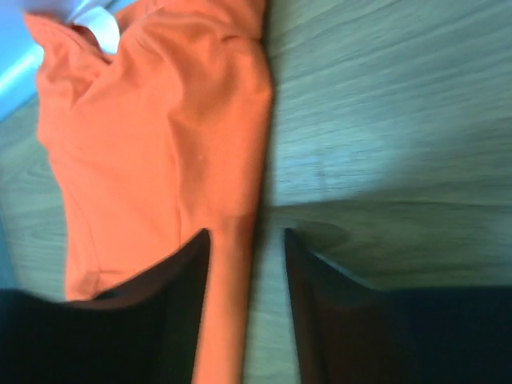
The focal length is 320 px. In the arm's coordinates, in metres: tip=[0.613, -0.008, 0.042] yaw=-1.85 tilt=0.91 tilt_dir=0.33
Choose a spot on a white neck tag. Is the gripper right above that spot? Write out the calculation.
White neck tag: at (100, 20)
Going straight down, the gripper lands at: (269, 226)
Offset right in the image ≈ -0.118 m
Offset up in the image ≈ 0.121 m
Image right, in the arm's axes = (cos(yaw), sin(yaw)) = (cos(-1.85), sin(-1.85)) = (-0.276, -0.961)
Image up, in the arm's axes = (-sin(yaw), cos(yaw)) = (0.961, -0.276)
Move = offset right · image right + offset up · image up = -0.118 · (-0.276, -0.961) + 0.121 · (0.961, -0.276) = (0.149, 0.080) m
Goal = tip + move = (0.613, -0.008) + (0.149, 0.080) = (0.762, 0.072) m
Distance to move = √(0.149² + 0.080²) = 0.169 m
Lined up (within 0.02 m)? 0.169 ≥ 0.02, so no
